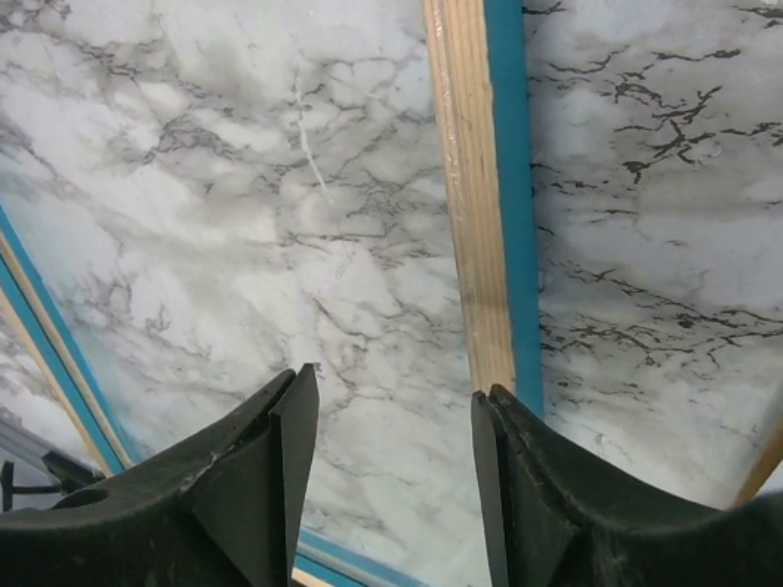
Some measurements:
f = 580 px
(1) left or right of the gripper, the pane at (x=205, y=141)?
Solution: left
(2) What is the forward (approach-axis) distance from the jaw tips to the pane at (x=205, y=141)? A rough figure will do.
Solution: 11cm
